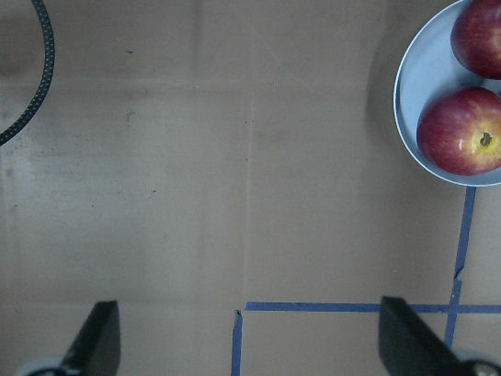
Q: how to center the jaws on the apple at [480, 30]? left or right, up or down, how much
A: right 8.2 inches / up 5.7 inches
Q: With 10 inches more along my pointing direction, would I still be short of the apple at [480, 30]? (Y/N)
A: N
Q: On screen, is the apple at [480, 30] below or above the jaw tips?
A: above
